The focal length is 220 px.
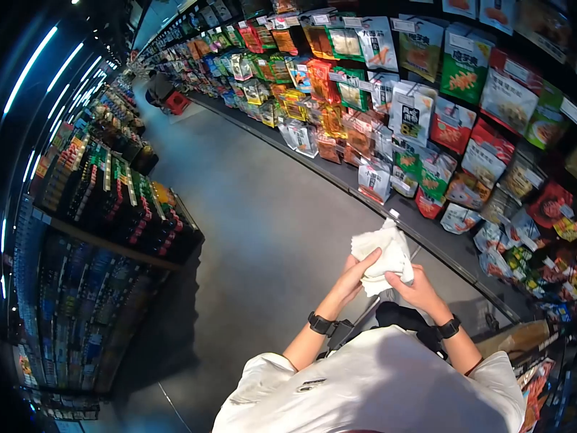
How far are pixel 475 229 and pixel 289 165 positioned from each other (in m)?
1.57

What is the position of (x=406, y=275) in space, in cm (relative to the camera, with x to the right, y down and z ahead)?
(21.1, 10.6, 34.8)

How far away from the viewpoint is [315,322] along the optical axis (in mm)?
423

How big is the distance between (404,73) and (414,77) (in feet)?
0.17

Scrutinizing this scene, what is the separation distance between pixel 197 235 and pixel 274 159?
42.03 inches

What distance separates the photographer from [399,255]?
37.1 cm

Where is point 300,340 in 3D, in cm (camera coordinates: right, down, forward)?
(2.0, 26.2, 41.7)

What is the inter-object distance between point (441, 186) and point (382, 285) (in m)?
0.81

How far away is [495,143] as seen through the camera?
0.47 metres

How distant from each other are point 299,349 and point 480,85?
36.49 inches

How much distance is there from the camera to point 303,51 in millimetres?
905

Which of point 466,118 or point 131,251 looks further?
point 131,251

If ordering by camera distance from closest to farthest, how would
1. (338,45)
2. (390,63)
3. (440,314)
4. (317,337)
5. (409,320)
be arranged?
(440,314) → (317,337) → (409,320) → (390,63) → (338,45)

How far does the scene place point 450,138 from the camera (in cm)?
69.6

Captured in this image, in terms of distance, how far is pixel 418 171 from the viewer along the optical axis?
1.05m

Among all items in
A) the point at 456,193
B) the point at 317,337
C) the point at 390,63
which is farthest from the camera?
the point at 456,193

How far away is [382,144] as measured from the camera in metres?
1.10

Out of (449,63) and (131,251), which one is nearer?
(449,63)

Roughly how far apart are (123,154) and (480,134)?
393.8cm

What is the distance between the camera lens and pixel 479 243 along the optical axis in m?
1.00

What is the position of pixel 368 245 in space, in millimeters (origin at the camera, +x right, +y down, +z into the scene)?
(171, 61, 448)

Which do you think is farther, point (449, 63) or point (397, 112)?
point (397, 112)

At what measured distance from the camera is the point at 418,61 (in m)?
0.57
